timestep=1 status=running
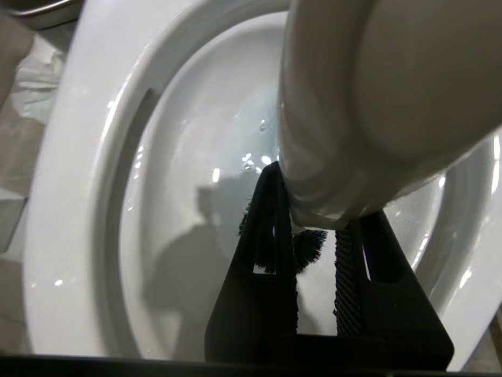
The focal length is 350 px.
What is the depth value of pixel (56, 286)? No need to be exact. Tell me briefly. Roughly 0.25 m.
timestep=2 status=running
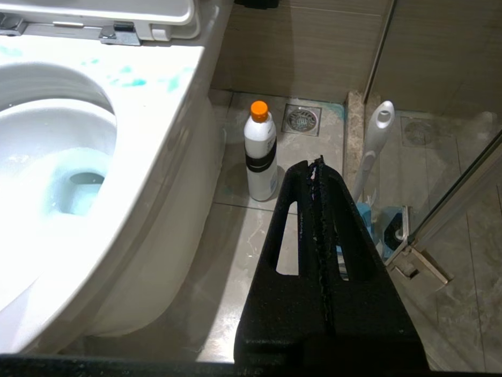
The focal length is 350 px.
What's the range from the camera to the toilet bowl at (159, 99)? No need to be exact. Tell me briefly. Approximately 0.45 m.
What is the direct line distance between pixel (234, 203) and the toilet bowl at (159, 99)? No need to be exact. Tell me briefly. Best guess: 0.42 m.
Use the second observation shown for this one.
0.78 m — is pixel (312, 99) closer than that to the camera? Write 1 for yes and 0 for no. 0
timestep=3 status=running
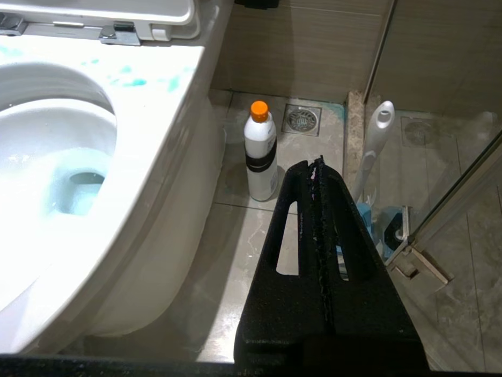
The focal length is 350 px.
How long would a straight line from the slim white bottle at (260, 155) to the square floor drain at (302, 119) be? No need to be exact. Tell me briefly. Just about 0.34 m.
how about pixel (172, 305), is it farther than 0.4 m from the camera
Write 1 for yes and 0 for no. 1
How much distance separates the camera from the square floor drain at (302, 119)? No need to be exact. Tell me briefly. The square floor drain at (302, 119) sits about 0.96 m away.
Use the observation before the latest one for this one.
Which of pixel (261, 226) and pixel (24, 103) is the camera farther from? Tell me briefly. Farther: pixel (261, 226)
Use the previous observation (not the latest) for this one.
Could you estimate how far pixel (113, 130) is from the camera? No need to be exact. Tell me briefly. 0.53 m from the camera.
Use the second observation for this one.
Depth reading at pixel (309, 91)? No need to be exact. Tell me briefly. It's roughly 0.97 m from the lens.
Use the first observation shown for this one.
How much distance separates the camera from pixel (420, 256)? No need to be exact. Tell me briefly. I'd say 0.32 m.
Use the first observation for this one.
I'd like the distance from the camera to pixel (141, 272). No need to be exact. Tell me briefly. Maybe 0.32 m.
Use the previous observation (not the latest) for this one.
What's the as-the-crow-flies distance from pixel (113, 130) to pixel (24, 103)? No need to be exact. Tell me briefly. My estimate is 0.14 m.
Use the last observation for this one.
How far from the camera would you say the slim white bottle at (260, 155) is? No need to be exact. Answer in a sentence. The camera is 0.68 m from the slim white bottle at (260, 155).
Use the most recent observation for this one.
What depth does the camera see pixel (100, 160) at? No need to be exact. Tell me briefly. Looks like 0.59 m.
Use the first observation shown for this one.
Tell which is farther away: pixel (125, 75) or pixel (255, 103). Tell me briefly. Pixel (255, 103) is further away.
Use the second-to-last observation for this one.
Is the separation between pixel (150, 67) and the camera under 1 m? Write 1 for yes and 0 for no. 1
